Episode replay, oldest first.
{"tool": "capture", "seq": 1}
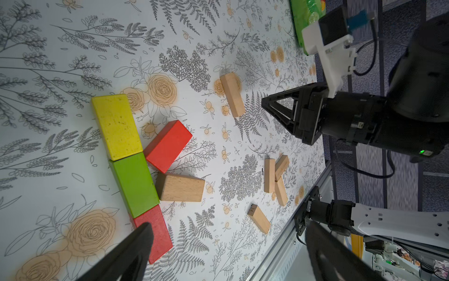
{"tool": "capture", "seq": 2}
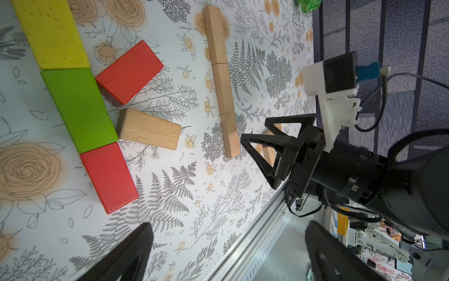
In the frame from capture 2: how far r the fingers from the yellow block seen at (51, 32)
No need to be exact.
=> 0.18 metres
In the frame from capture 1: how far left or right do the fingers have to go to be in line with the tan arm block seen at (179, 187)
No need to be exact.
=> left: 0.06 metres
